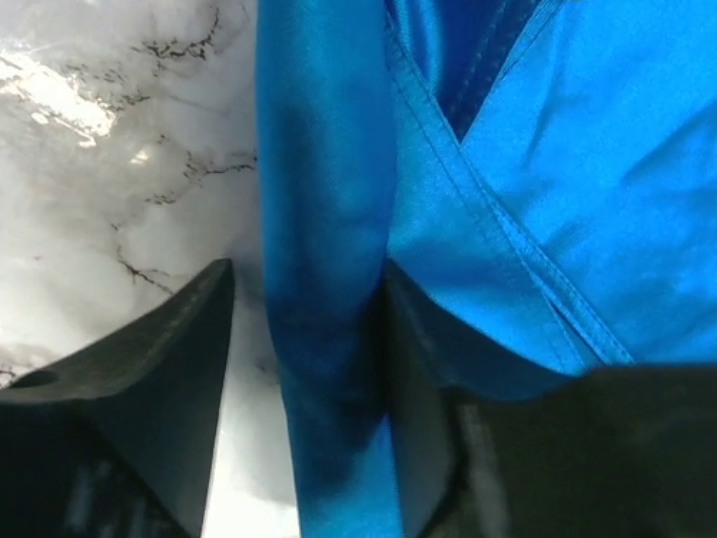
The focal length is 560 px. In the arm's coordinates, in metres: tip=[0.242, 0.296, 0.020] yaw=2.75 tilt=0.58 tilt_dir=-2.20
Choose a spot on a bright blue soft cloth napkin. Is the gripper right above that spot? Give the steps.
Bright blue soft cloth napkin: pixel (558, 159)
Where the gripper would land: (303, 273)
Error right in the picture ≈ 0.072 m
Error up in the picture ≈ 0.027 m
Picture right, in the arm's axes = (cos(yaw), sin(yaw)) = (cos(2.75), sin(2.75)) = (-0.924, 0.382)
Picture up, in the arm's axes = (-sin(yaw), cos(yaw)) = (-0.382, -0.924)
Move = error right × picture right + error up × picture up = 0.072 × (-0.924, 0.382) + 0.027 × (-0.382, -0.924) = (-0.077, 0.003) m
Target = tip + move = (0.242, 0.296) + (-0.077, 0.003) = (0.165, 0.299) m
Length of the move = √((-0.077)² + 0.003²) = 0.077 m
Lined up (within 0.02 m)? 0.077 ≥ 0.02, so no
